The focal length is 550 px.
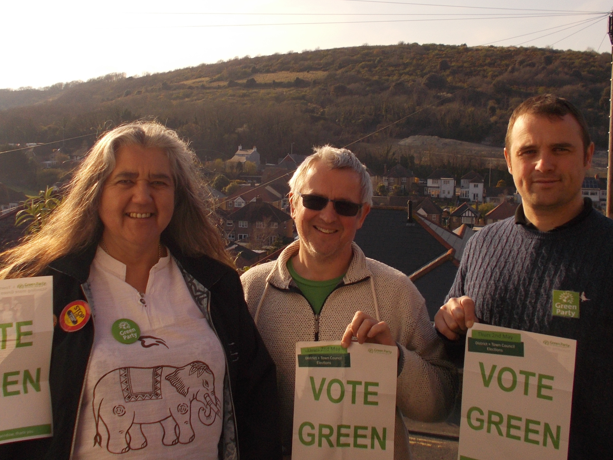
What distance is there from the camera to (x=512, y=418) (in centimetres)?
219

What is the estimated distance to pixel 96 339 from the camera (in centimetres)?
191

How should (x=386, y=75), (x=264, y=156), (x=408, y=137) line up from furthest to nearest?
(x=386, y=75) → (x=408, y=137) → (x=264, y=156)

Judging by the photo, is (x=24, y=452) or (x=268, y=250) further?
(x=268, y=250)

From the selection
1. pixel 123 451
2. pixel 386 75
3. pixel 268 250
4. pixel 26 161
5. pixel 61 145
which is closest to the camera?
pixel 123 451

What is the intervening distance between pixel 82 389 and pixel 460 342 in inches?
60.4

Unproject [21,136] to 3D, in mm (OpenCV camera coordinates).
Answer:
(-7624, -2501, 14161)

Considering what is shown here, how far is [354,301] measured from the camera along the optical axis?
95.7 inches

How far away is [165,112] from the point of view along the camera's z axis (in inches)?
1664

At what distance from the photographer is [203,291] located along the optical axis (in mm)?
2202

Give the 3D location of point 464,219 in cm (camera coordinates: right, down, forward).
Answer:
(998, -67, 3576)

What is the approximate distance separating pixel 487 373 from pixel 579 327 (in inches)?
14.7

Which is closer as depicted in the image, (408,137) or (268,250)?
(268,250)

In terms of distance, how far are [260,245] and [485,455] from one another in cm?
1856

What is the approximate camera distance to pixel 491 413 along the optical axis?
7.28 ft

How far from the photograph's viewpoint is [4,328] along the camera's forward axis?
185cm

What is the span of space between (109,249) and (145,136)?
0.49 m

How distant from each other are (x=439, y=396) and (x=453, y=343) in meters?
0.23

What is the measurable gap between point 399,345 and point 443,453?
6510mm

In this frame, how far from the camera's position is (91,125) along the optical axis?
12934 millimetres

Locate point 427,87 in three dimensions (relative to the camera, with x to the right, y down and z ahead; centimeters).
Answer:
(1520, -1811, 7182)

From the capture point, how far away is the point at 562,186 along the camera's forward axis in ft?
7.35

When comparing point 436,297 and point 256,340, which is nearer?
point 256,340
